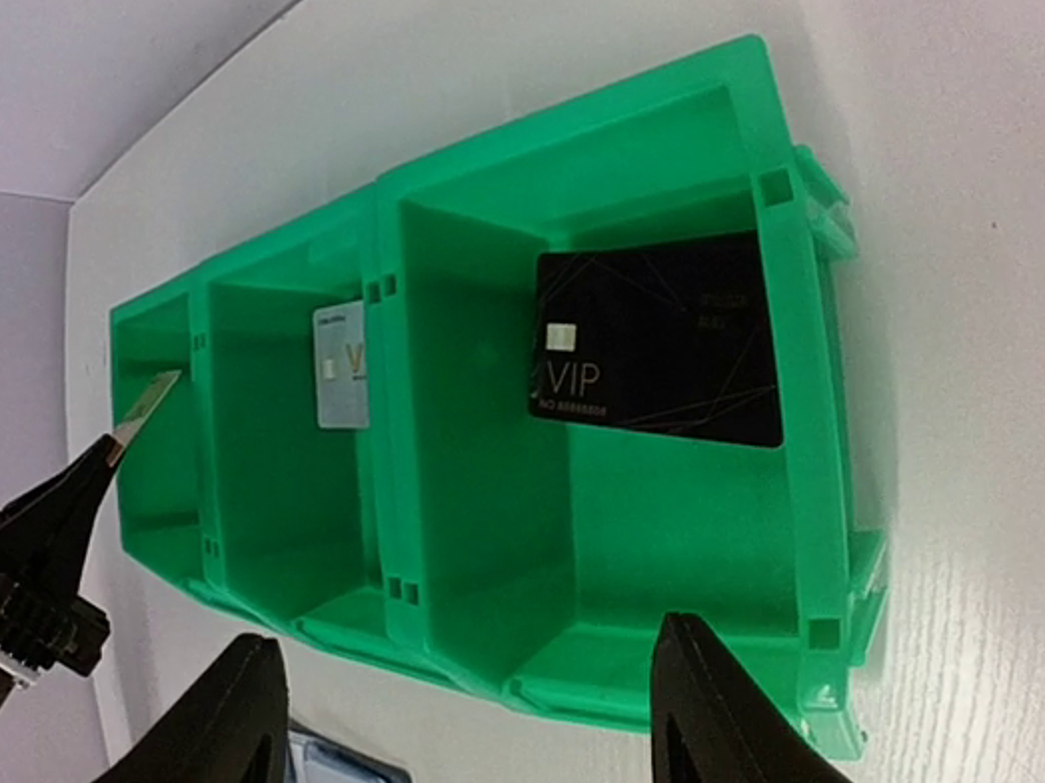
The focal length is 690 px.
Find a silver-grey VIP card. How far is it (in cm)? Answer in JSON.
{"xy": [338, 326], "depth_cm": 29.9}
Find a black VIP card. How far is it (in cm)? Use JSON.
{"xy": [654, 336], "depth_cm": 19.4}
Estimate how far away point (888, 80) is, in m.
0.171
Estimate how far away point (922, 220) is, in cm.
16.5
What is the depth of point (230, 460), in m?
0.273
